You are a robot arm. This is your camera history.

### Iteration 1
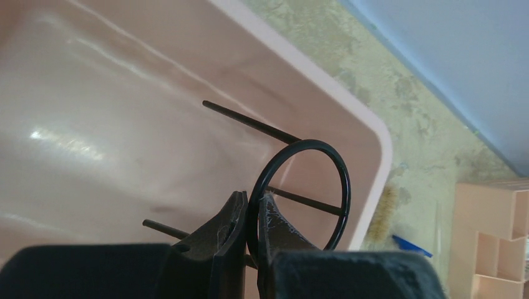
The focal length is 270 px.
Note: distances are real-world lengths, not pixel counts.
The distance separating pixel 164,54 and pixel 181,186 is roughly 127 mm.
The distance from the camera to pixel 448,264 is 513 mm.
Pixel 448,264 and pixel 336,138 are 465 mm apart.
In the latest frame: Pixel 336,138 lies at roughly 230 mm from the camera.

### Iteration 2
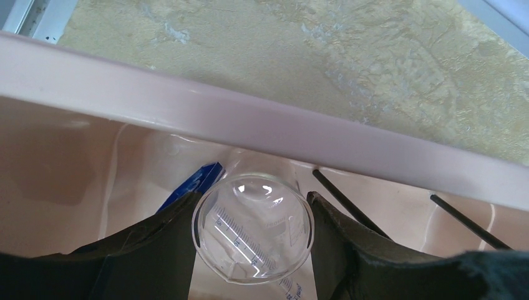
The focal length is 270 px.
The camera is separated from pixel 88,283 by 55 mm.

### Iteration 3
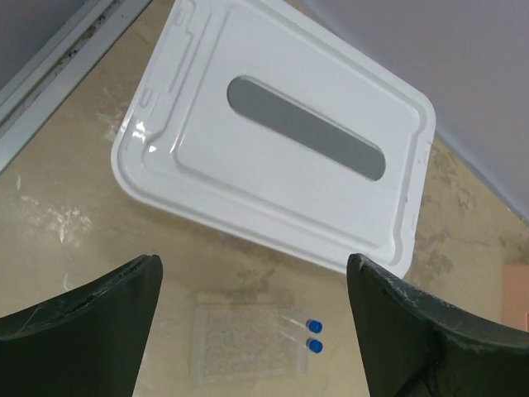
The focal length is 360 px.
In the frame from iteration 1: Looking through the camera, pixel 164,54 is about 248 mm away.
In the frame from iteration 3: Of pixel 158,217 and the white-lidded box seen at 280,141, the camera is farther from pixel 158,217.
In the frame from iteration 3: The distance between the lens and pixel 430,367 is 72 mm.
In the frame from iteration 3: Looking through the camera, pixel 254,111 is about 287 mm away.
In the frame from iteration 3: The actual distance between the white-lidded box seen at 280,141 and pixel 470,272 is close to 500 mm.
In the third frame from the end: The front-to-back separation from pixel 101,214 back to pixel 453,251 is 270 mm.
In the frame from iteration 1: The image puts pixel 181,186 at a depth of 267 mm.
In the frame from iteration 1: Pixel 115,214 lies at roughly 243 mm from the camera.
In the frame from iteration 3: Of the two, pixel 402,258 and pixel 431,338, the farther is pixel 402,258.
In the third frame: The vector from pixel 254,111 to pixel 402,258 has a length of 198 mm.
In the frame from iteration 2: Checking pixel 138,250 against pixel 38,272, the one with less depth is pixel 38,272.
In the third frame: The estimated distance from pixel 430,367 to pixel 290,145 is 240 mm.
